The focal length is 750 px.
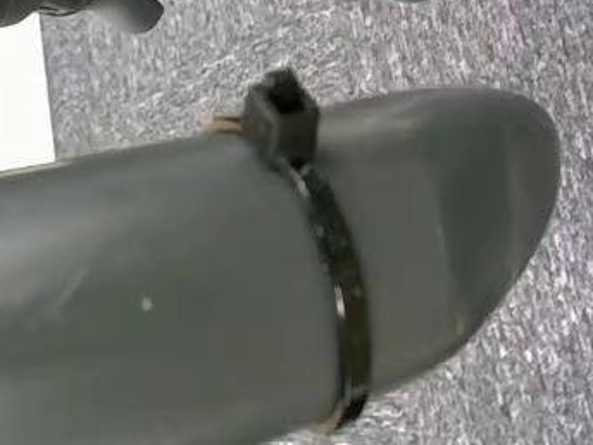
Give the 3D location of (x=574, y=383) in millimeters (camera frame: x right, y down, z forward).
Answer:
(210, 122, 589)

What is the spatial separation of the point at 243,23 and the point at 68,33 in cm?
38.5

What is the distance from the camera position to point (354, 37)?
0.706m

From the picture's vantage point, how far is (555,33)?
572mm

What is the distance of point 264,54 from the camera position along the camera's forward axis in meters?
0.793

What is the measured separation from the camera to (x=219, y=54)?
2.769 feet

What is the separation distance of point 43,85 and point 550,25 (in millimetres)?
810

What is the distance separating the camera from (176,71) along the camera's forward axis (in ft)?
2.956

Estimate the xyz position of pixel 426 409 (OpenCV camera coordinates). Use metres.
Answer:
(0.115, 0.167, 0.690)

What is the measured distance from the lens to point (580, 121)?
0.566 metres

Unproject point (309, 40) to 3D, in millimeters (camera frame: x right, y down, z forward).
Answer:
(12, -184, 746)

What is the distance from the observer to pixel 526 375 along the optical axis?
0.617 metres

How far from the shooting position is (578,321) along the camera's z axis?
58.3cm

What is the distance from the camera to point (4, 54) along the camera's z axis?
1.087 m
